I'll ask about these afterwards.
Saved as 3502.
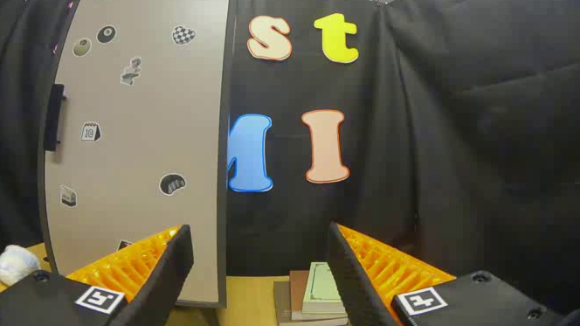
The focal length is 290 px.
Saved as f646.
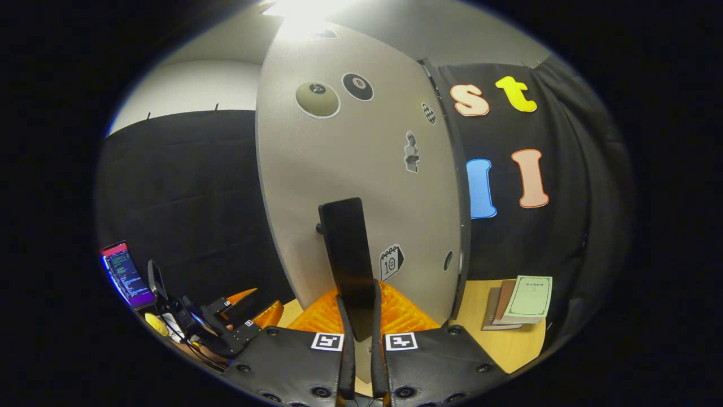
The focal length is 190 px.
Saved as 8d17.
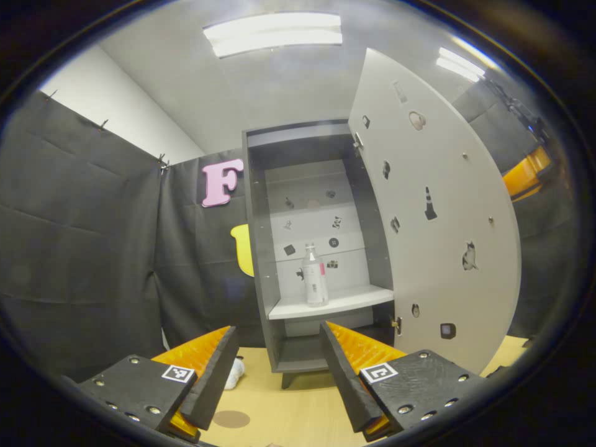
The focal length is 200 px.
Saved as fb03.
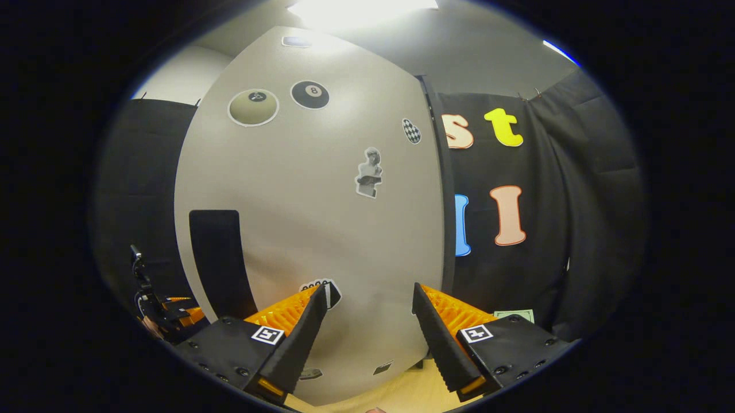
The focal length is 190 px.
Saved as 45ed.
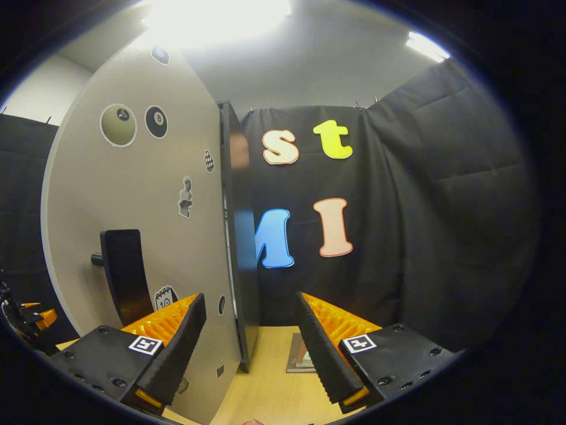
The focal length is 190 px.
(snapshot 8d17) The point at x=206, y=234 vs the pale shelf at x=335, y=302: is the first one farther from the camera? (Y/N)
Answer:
Y
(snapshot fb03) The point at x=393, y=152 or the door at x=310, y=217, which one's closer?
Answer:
door at x=310, y=217
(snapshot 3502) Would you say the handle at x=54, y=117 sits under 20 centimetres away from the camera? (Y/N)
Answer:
N
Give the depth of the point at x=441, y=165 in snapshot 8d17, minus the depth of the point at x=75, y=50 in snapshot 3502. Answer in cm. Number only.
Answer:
-15.3
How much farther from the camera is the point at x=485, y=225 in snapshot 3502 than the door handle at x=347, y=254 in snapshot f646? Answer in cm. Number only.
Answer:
54.8
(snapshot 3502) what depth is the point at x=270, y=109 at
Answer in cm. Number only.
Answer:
98.3
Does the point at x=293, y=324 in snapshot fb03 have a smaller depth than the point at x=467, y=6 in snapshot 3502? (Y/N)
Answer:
Y
